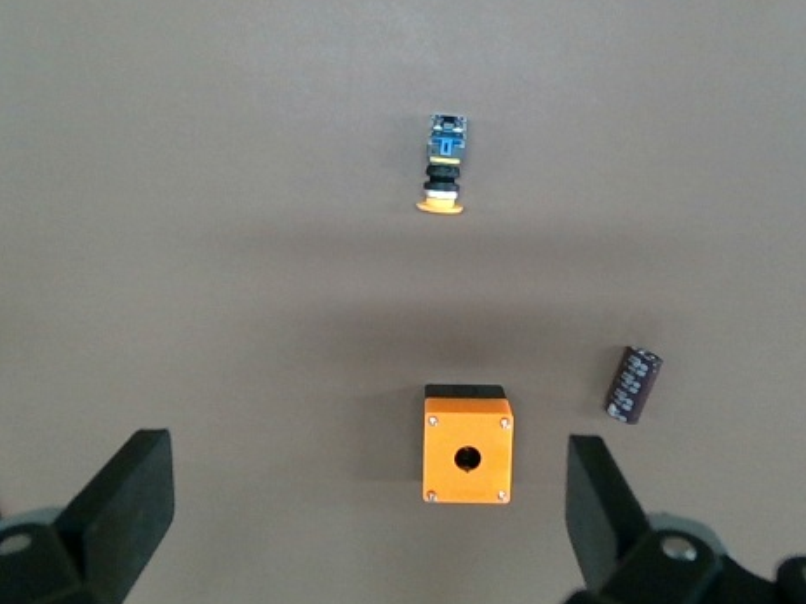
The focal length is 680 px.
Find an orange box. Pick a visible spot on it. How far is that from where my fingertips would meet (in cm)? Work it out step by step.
Where the fingertips would meet: pixel (376, 451), depth ≈ 16.4 cm
Orange box: pixel (469, 420), depth ≈ 55.2 cm
Ahead = object depth - fingertip depth = 55.2 - 16.4 = 38.8 cm
Right of the fingertips ≈ 5.1 cm
Down from the fingertips ≈ 11.6 cm
Total distance = √(ahead² + right² + down²) = √(38.8² + 5.1² + 11.6²) = 40.8 cm
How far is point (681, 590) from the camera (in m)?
0.10
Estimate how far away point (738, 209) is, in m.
0.59
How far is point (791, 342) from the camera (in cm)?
60.3
